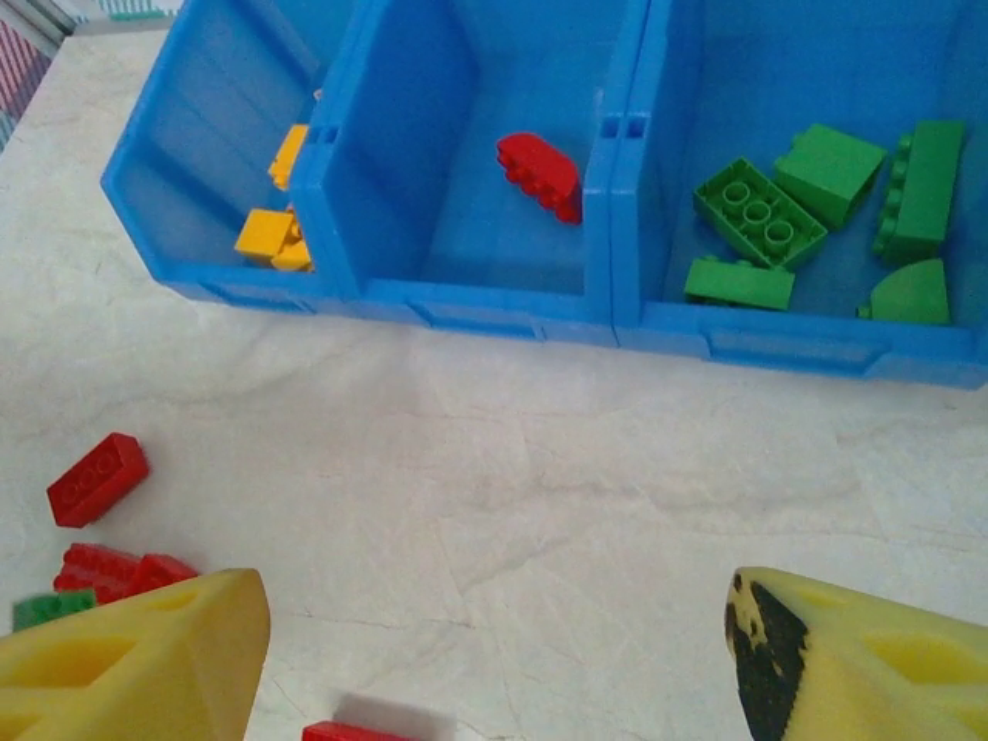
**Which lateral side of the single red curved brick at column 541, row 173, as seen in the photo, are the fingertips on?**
Left

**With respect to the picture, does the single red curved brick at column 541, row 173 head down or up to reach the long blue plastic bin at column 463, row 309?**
Down

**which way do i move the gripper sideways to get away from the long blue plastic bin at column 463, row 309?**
Right

